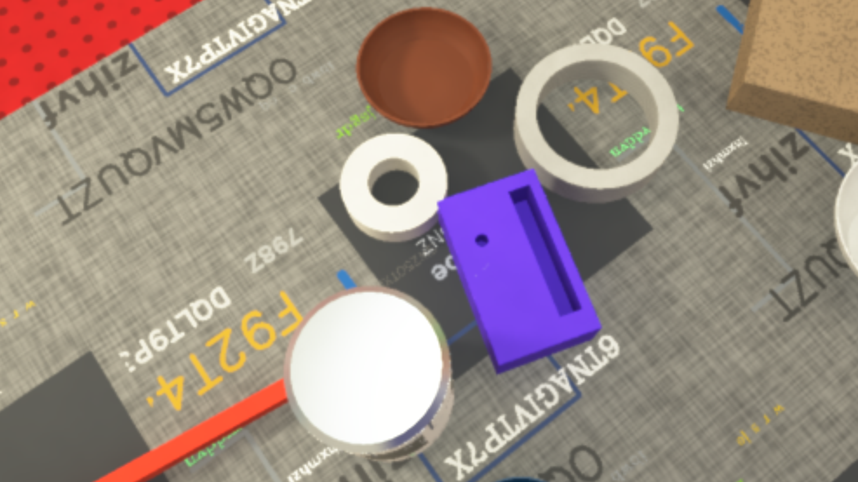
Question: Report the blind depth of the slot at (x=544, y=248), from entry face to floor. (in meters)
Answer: 0.025 m

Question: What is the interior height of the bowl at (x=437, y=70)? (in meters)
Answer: 0.019 m

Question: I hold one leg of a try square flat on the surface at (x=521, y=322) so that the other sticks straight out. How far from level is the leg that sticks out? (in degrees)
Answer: 90°

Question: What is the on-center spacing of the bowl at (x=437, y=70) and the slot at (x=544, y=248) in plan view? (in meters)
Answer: 0.144 m

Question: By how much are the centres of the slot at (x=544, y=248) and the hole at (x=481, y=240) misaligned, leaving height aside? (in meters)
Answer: 0.036 m

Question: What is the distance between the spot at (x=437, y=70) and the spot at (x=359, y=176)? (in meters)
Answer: 0.094 m

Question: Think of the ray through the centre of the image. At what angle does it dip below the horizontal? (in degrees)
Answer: 72°

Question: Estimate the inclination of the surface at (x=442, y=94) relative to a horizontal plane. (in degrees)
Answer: 0°

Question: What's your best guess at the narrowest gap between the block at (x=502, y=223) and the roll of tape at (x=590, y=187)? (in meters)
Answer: 0.009 m

